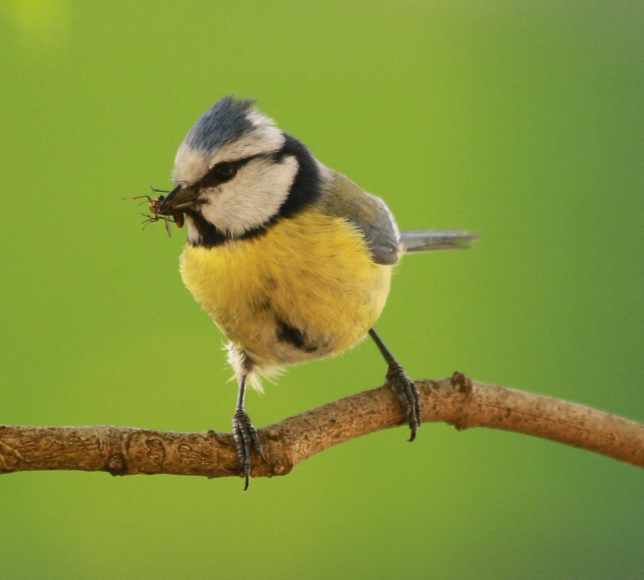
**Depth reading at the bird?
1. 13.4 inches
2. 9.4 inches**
2

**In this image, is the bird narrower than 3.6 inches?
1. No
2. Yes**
2

